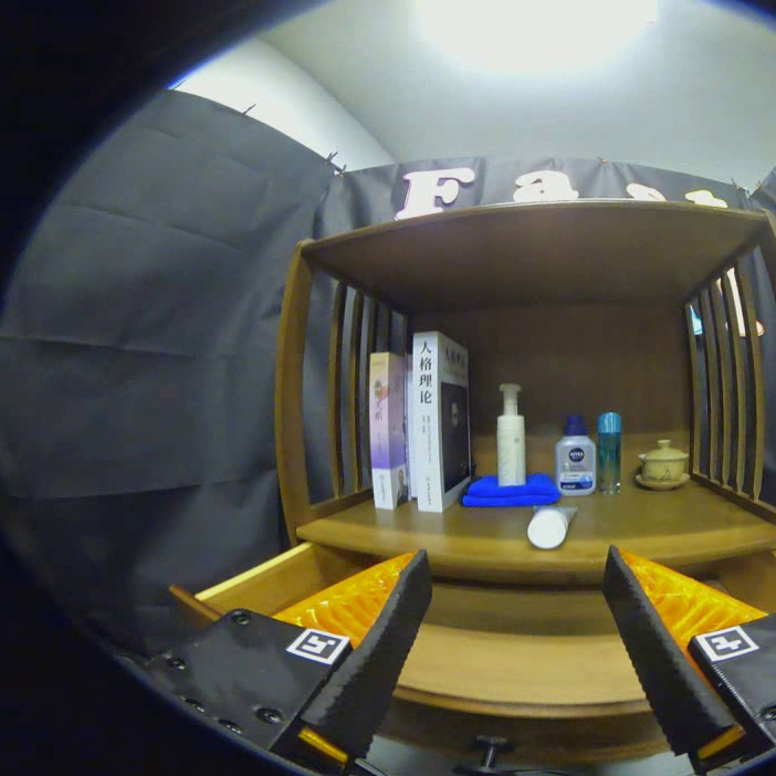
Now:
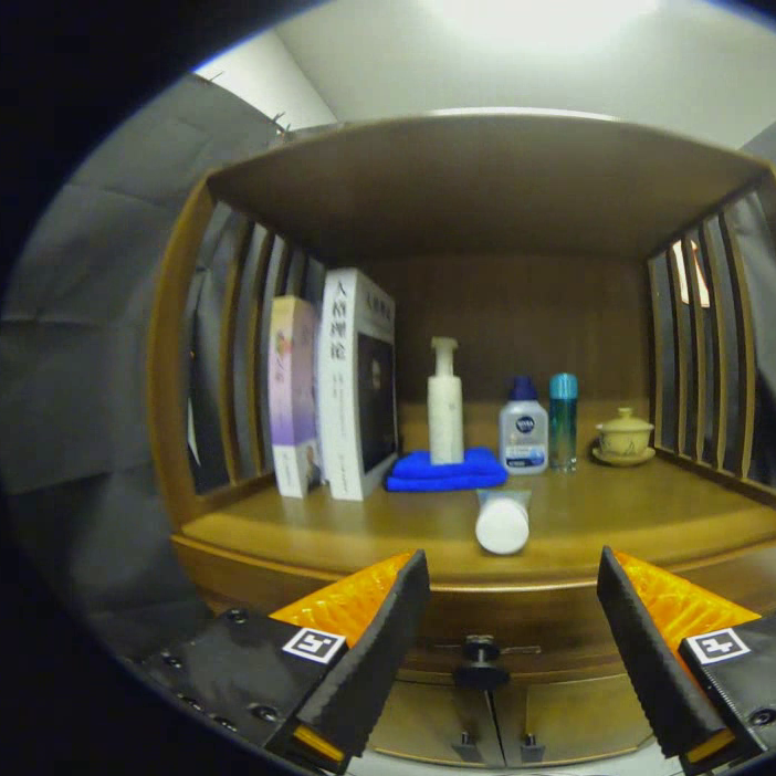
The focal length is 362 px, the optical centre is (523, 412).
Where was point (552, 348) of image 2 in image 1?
[602, 388]
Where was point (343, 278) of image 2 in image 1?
[427, 338]
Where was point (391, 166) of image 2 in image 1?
[455, 247]
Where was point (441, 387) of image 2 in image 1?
[508, 424]
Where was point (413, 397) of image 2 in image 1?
[485, 431]
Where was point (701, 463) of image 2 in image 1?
[726, 487]
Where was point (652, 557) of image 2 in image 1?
[659, 558]
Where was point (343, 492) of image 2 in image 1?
[427, 506]
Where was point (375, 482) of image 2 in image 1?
[453, 498]
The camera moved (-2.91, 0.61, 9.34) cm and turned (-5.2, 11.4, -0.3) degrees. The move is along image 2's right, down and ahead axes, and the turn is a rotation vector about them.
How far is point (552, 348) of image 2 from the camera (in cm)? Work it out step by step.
Same point in image 1: (602, 388)
Lens distortion: too large to triangulate
Depth by eye ≈ 53.8 cm
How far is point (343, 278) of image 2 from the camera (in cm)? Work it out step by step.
Same point in image 1: (427, 338)
Lens distortion: too large to triangulate
Depth by eye ≈ 31.0 cm
